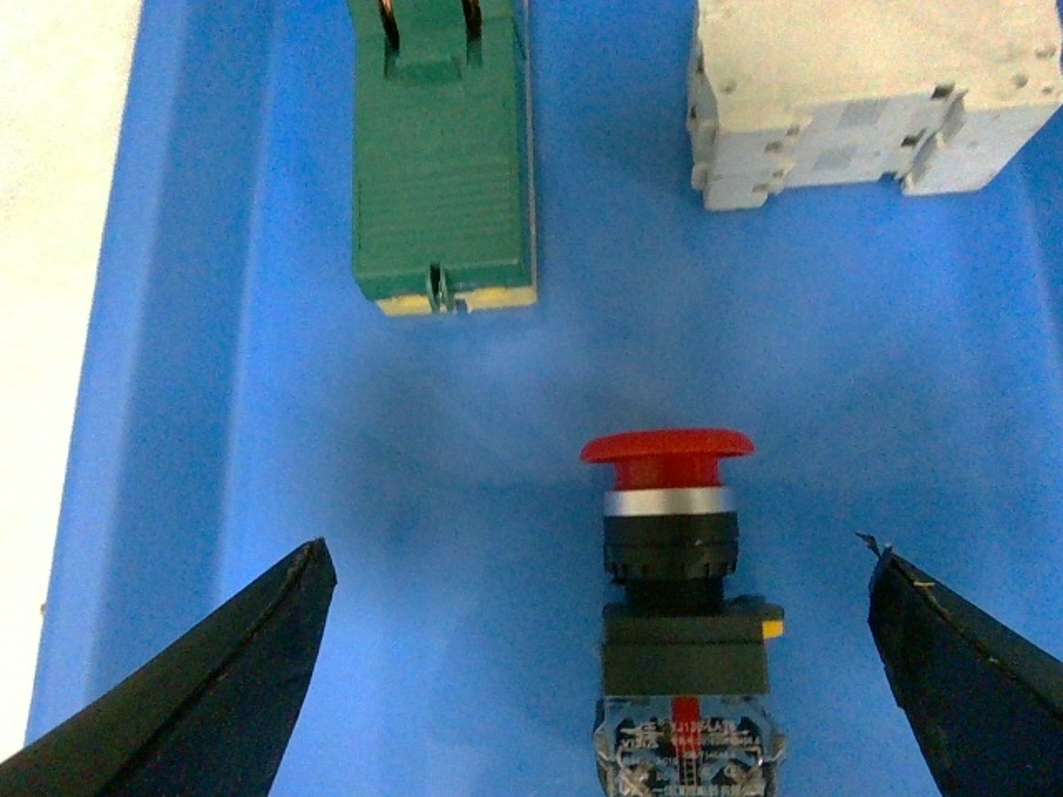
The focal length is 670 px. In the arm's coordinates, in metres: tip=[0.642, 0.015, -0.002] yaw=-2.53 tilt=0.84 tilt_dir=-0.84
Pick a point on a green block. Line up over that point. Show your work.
Green block: pixel (444, 236)
Spot straight below the gripper: (595, 566)
Offset right in the image ≈ -0.035 m
Offset up in the image ≈ 0.076 m
Image right, in the arm's axes = (cos(yaw), sin(yaw)) = (cos(-2.53), sin(-2.53)) = (-0.819, -0.574)
Image up, in the arm's axes = (-sin(yaw), cos(yaw)) = (0.574, -0.819)
Move = offset right × image right + offset up × image up = -0.035 × (-0.819, -0.574) + 0.076 × (0.574, -0.819) = (0.072, -0.042) m
Target = tip + move = (0.642, 0.015) + (0.072, -0.042) = (0.714, -0.027) m
Distance to move = √(0.072² + (-0.042)²) = 0.083 m
Lined up to begin with (within 0.02 m)? 0.083 ≥ 0.02, so no
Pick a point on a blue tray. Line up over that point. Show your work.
Blue tray: pixel (866, 327)
Spot straight below the gripper: (595, 566)
Offset right in the image ≈ 0.070 m
Offset up in the image ≈ 0.061 m
Image right, in the arm's axes = (cos(yaw), sin(yaw)) = (cos(-2.53), sin(-2.53)) = (-0.819, -0.574)
Image up, in the arm's axes = (-sin(yaw), cos(yaw)) = (0.574, -0.819)
Move = offset right × image right + offset up × image up = 0.070 × (-0.819, -0.574) + 0.061 × (0.574, -0.819) = (-0.022, -0.090) m
Target = tip + move = (0.642, 0.015) + (-0.022, -0.090) = (0.620, -0.075) m
Distance to move = √((-0.022)² + (-0.090)²) = 0.093 m
Lined up to begin with (within 0.02 m)? 0.093 ≥ 0.02, so no
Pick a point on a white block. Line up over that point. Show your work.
White block: pixel (814, 92)
Spot straight below the gripper: (595, 566)
Offset right in the image ≈ 0.050 m
Offset up in the image ≈ 0.101 m
Image right, in the arm's axes = (cos(yaw), sin(yaw)) = (cos(-2.53), sin(-2.53)) = (-0.819, -0.574)
Image up, in the arm's axes = (-sin(yaw), cos(yaw)) = (0.574, -0.819)
Move = offset right × image right + offset up × image up = 0.050 × (-0.819, -0.574) + 0.101 × (0.574, -0.819) = (0.017, -0.111) m
Target = tip + move = (0.642, 0.015) + (0.017, -0.111) = (0.659, -0.096) m
Distance to move = √(0.017² + (-0.111)²) = 0.112 m
Lined up to begin with (within 0.02 m)? 0.112 ≥ 0.02, so no
